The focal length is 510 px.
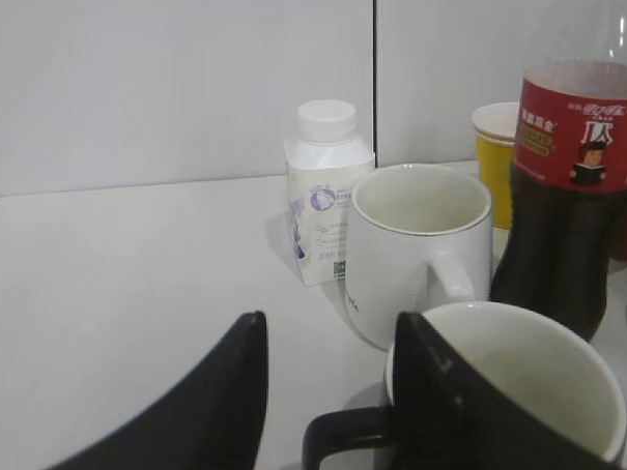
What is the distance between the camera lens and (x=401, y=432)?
0.111 meters

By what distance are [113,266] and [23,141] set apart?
18.8 cm

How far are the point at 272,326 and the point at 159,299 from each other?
3.45 inches

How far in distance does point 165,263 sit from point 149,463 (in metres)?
0.346

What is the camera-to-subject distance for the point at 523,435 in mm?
72

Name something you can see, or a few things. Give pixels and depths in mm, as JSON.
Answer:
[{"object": "cup", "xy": [519, 381], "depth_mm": 217}]

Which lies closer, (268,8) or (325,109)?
(325,109)

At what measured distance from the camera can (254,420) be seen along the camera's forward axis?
106 millimetres

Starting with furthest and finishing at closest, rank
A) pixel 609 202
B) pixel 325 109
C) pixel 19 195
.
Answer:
1. pixel 19 195
2. pixel 325 109
3. pixel 609 202

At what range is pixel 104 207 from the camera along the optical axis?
0.478 metres

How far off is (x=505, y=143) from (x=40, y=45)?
0.394 meters

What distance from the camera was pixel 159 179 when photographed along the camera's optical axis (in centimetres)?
51.4

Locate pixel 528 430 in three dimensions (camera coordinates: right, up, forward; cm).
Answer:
(3.0, -2.7, 7.3)

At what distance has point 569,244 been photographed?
25.2 cm

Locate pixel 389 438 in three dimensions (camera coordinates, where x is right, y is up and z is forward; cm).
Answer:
(2.6, -7.0, 18.0)

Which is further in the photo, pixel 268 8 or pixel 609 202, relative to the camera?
pixel 268 8

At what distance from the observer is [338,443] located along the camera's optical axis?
18.2 centimetres

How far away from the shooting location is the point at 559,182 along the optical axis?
23.6 centimetres
